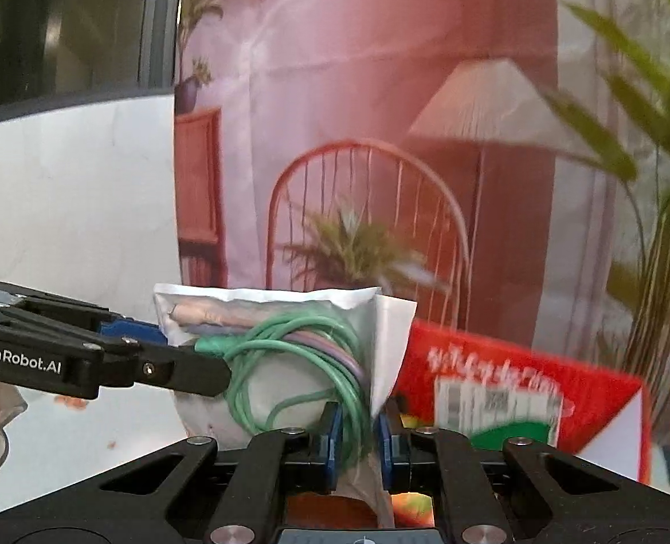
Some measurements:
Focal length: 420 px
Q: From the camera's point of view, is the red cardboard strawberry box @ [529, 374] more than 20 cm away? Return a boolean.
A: true
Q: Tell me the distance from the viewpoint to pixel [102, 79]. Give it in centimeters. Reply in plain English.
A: 116.6 cm, roughly.
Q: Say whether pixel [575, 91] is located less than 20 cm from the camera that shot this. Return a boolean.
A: false
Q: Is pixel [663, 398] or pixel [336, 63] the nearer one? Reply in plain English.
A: Pixel [663, 398] is the nearer one.
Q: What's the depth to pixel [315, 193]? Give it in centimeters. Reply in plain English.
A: About 77.0 cm.
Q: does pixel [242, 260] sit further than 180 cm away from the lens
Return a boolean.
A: false
